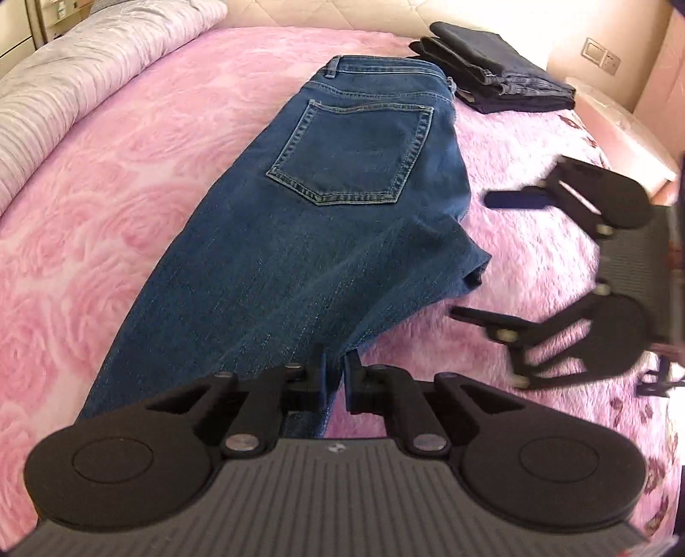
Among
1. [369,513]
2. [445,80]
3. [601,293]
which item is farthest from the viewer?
[445,80]

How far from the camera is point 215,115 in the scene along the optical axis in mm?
379

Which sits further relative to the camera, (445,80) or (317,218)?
(445,80)

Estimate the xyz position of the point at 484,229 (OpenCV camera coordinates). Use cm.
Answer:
(13.7, -4.7, 27.6)

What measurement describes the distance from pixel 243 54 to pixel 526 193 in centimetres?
62.4

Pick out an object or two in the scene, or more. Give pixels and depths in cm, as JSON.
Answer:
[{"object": "pink blanket", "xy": [107, 206], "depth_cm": 28.0}]

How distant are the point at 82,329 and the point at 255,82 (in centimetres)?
44.4

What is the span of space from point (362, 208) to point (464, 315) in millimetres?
121

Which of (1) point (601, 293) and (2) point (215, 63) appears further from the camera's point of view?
(2) point (215, 63)

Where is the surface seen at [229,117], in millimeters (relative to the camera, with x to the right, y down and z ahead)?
(-149, -218, 374)

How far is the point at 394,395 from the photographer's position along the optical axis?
82 mm

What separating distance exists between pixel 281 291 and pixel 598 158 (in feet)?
1.884

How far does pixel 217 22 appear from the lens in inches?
24.85

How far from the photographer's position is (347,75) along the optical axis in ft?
1.184

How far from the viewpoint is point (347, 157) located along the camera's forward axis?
11.75 inches

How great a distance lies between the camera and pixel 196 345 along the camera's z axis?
19.2 cm

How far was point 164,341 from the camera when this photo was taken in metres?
0.194

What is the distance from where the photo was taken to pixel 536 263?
257mm
